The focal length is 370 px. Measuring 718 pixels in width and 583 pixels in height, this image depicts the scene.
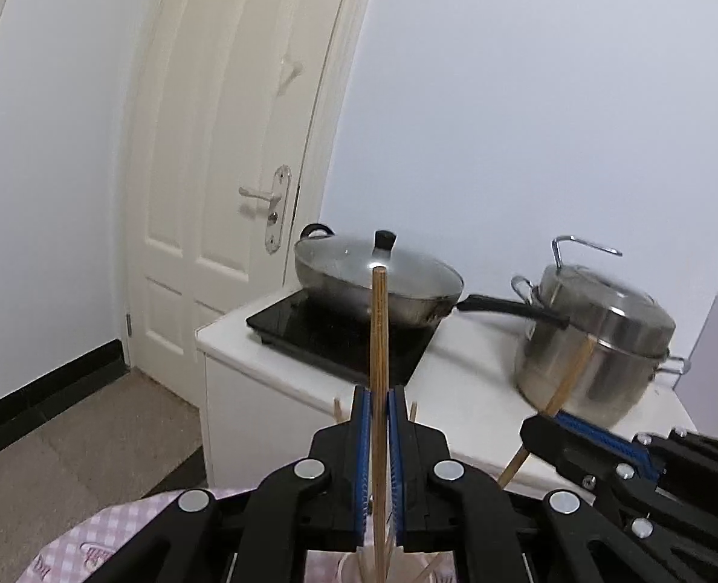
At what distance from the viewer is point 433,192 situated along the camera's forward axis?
0.859 m

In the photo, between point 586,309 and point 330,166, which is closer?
point 586,309

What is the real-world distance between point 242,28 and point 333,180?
24.44 inches

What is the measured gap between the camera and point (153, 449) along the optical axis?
1.170m

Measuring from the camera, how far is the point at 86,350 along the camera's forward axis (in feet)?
4.509

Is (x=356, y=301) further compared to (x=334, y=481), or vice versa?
(x=356, y=301)

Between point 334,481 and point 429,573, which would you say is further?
point 429,573

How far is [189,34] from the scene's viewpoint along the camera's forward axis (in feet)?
3.271

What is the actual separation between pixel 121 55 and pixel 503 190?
1.496 meters

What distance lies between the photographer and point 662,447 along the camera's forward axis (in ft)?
0.336

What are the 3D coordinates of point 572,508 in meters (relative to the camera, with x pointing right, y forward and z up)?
(0.043, 0.058, -0.045)

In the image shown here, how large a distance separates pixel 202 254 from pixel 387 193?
2.227 ft

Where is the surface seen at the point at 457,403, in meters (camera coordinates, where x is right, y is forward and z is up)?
(0.155, 0.563, -0.178)

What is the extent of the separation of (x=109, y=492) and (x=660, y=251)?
1770mm

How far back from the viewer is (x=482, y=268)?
0.861 meters

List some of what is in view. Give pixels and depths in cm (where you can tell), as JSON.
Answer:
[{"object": "black skirting board", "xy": [8, 400]}, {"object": "grey floor", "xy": [75, 452], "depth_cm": 100.3}]

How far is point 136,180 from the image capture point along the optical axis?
124.8cm

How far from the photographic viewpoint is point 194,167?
111.8 cm
